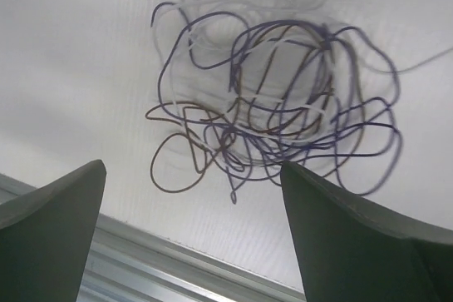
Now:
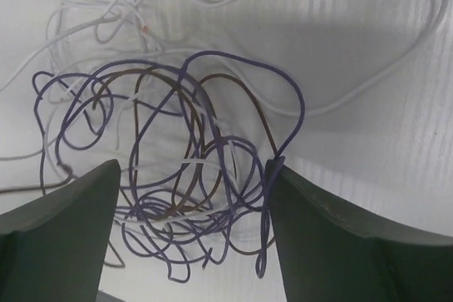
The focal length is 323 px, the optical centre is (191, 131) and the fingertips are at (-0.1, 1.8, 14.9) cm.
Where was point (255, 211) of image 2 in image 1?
[327, 156]
